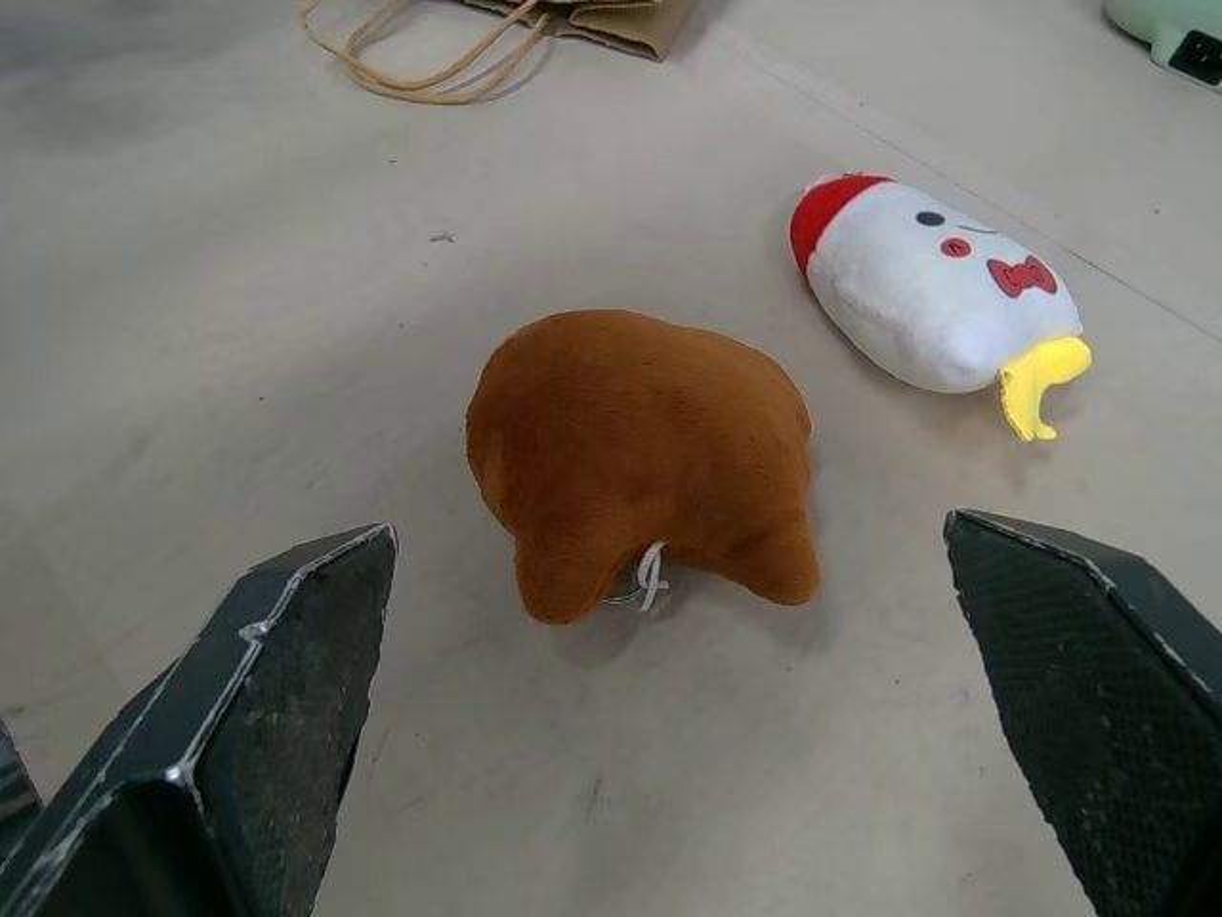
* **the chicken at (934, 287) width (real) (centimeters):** 6
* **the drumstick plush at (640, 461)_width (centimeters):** 9
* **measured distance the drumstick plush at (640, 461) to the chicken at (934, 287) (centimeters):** 12
